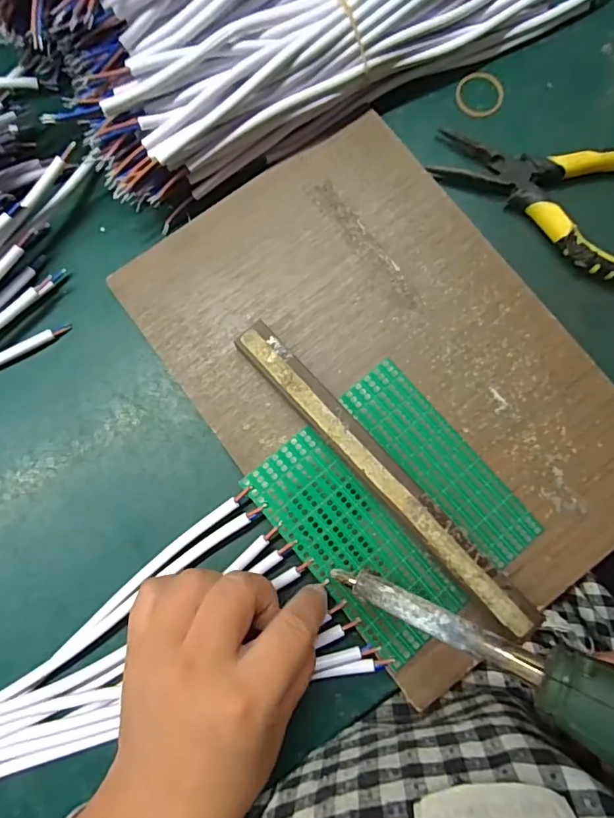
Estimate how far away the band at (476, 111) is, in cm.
31.4
